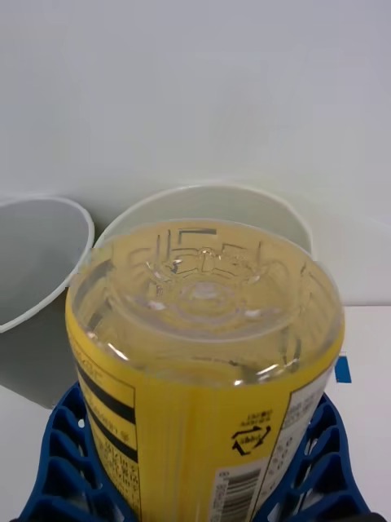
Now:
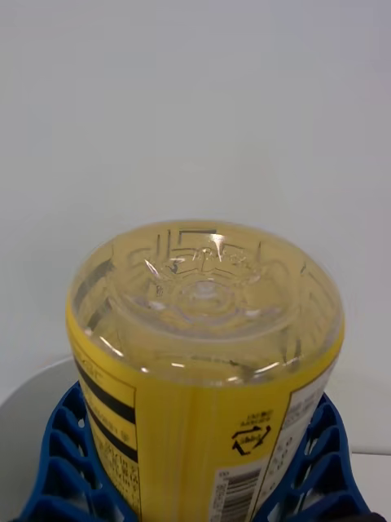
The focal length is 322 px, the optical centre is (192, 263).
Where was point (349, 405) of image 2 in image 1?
[323, 248]
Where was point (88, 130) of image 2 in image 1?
out of view
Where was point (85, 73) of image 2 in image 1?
out of view
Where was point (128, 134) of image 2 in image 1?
out of view
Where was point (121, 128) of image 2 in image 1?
out of view
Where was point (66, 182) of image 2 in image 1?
out of view
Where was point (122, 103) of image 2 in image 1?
out of view
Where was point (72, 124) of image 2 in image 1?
out of view
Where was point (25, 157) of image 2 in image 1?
out of view
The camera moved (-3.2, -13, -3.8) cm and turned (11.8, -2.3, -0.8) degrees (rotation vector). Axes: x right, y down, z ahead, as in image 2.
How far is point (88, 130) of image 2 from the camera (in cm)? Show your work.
In image 1: out of view, so can't triangulate
Depth ≈ 28.8 cm
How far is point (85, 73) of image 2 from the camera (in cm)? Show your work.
In image 1: out of view, so can't triangulate
Depth ≈ 27.0 cm
